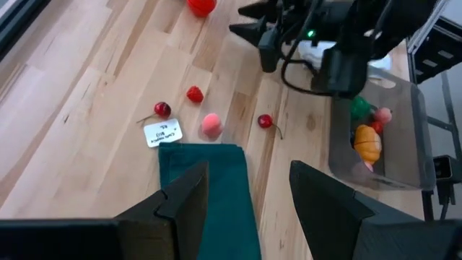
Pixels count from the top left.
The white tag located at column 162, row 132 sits 34.2 centimetres from the camera.
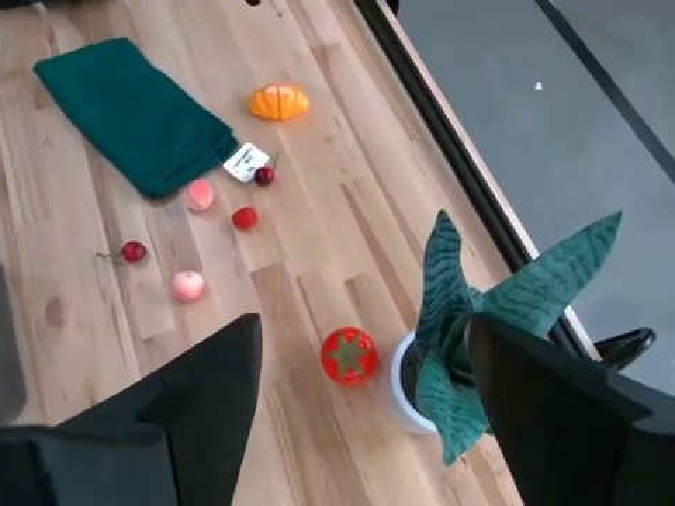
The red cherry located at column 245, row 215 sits 50.0 centimetres from the camera.
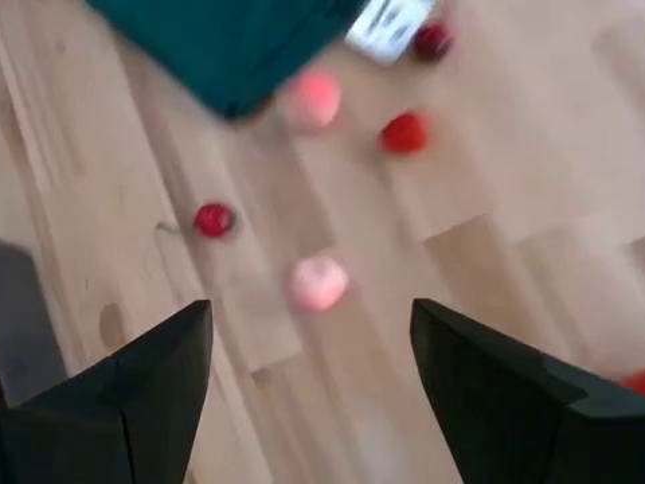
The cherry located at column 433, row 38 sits 25.1 centimetres from the camera.
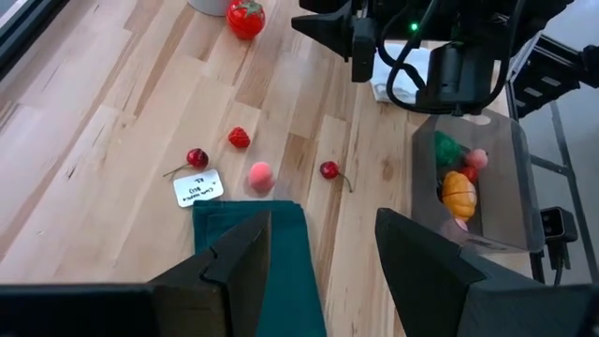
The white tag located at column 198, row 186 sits 34.5 centimetres from the camera.
